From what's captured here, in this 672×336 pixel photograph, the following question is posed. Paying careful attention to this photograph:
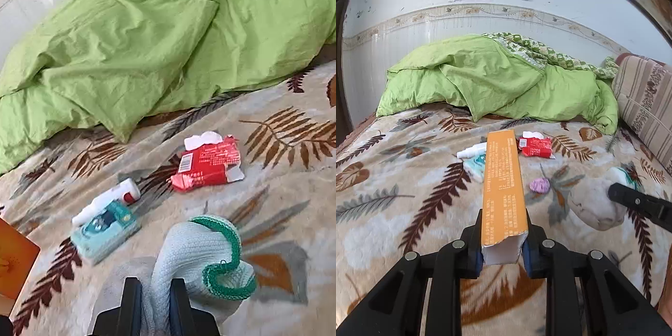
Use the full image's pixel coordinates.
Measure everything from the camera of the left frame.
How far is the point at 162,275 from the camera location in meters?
0.115

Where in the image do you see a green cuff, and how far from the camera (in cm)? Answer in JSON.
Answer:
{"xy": [234, 246], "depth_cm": 12.1}

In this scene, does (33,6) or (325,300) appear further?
(33,6)

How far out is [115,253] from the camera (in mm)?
311

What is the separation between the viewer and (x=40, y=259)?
0.353 meters

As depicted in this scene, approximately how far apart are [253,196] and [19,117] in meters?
0.563

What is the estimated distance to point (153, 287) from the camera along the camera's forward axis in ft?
0.370

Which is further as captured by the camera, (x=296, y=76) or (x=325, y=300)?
(x=296, y=76)

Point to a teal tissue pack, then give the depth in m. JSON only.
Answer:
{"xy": [105, 232], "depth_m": 0.317}

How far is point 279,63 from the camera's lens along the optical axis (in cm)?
48.3

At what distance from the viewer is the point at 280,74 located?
0.494 m

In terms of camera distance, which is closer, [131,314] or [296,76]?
[131,314]

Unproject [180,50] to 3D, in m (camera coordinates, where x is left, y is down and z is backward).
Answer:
(-0.025, -0.217, -0.509)

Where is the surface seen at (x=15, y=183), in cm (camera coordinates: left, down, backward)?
(36.2, 2.8, -63.4)

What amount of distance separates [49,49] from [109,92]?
0.164 meters

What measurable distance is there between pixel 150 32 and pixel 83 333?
507 mm

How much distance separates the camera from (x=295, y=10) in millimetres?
450

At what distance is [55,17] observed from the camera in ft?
2.008

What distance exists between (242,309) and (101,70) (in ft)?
1.511
